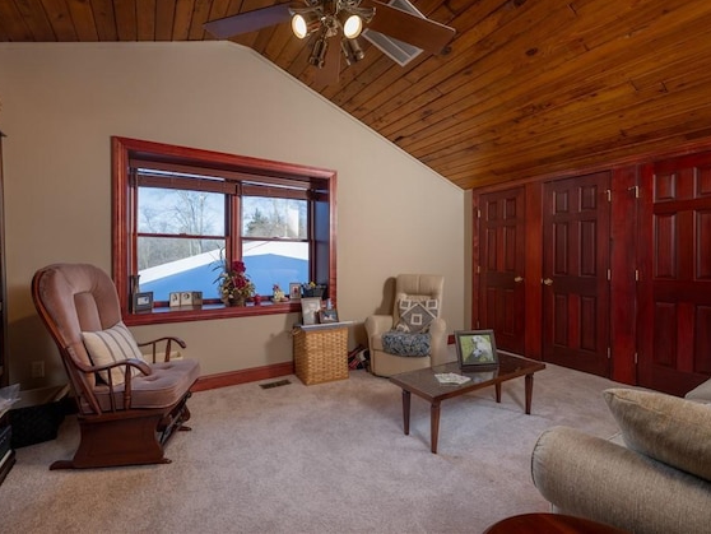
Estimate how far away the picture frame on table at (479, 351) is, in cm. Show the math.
Endpoints: (457, 349), (496, 349)
True size ≈ 29.1 cm
Apparent size = 496 - 457 = 39 px
Focal length ≈ 350 px
Distance = focal length * true size / apparent size = 350 * 29.1 / 39 = 261.2 cm
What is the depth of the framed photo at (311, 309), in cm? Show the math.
Endpoints: (311, 297), (311, 325)
True size ≈ 27.7 cm
Apparent size = 325 - 297 = 28 px
Distance = focal length * true size / apparent size = 350 * 27.7 / 28 = 346.2 cm
